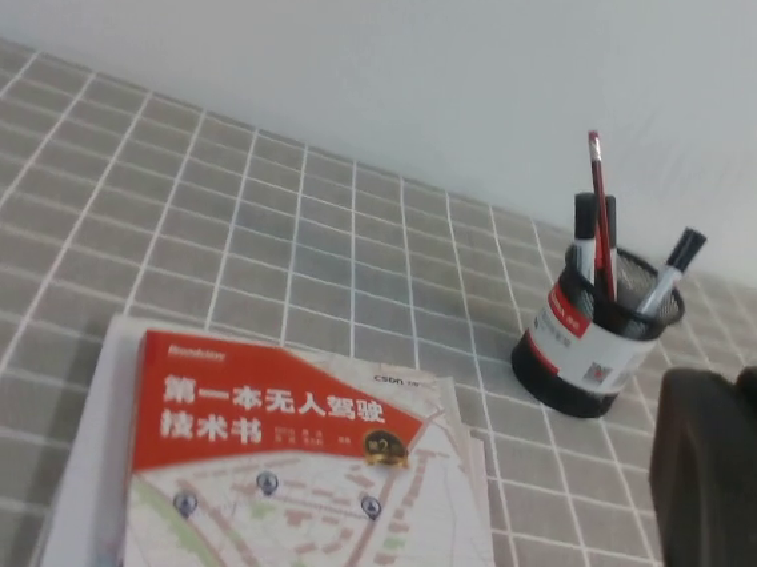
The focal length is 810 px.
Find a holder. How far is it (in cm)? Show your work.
Location: (593, 342)
Edges: (534, 396), (644, 260)
Size in pixels = √((644 − 534)² + (396 − 260)²) = 175 px
Real size ≈ 12.5 cm
Depth = focal length × real size / size in pixels = 810 × 12.5 / 175 = 57.9 cm
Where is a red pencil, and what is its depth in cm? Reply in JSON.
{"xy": [603, 213], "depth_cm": 54.5}
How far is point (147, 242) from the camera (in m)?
0.546
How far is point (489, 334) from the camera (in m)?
0.606
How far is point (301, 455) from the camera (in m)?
0.401
